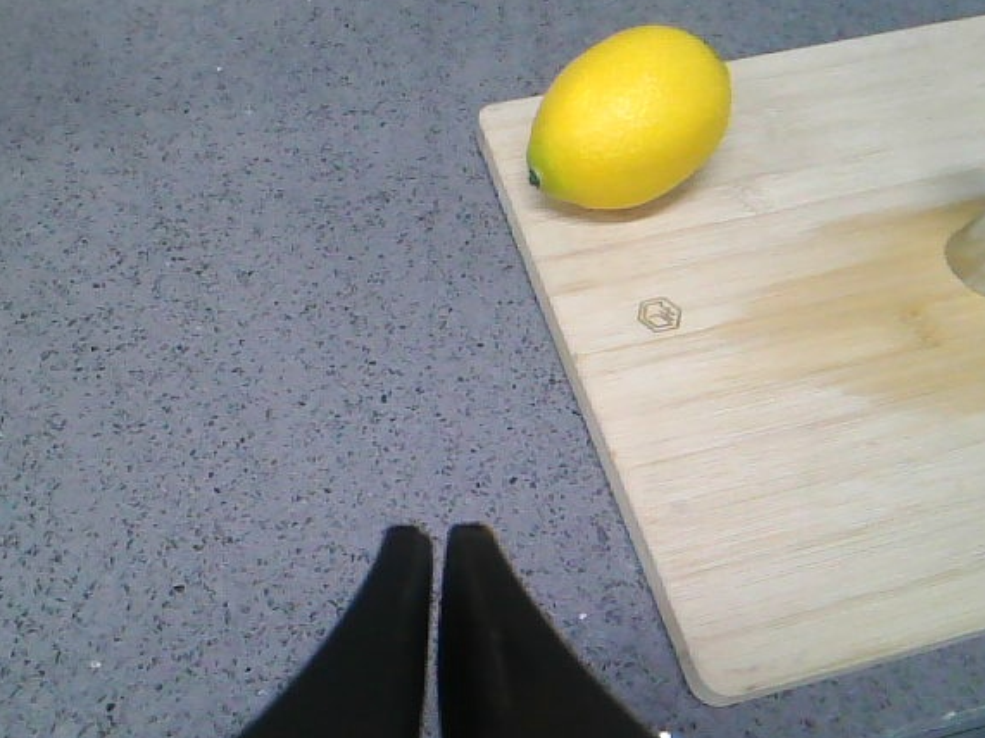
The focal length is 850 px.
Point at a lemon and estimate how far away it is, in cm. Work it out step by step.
Location: (632, 116)
Edges: (542, 189), (713, 52)
Span in pixels = sqrt((713 - 542)^2 + (189 - 52)^2) = 219 px
Actual span: about 8.1 cm
Distance = focal length * actual span / span in pixels = 850 * 8.1 / 219 = 31.4 cm
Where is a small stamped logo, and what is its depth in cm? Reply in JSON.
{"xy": [658, 311], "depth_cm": 33.2}
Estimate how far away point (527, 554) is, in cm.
29.7
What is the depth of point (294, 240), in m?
0.380
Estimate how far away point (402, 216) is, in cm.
38.7
